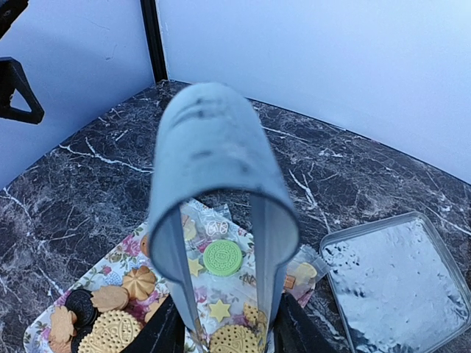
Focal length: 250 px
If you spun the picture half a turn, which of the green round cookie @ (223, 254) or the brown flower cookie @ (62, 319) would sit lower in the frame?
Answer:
the green round cookie
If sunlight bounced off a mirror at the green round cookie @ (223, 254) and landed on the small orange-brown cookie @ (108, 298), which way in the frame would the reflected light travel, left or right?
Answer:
left
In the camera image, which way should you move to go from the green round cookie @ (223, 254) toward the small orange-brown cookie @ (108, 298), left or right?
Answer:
left
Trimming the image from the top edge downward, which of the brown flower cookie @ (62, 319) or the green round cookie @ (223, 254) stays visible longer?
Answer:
the brown flower cookie
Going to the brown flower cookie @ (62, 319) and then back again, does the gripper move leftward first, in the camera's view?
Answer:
yes
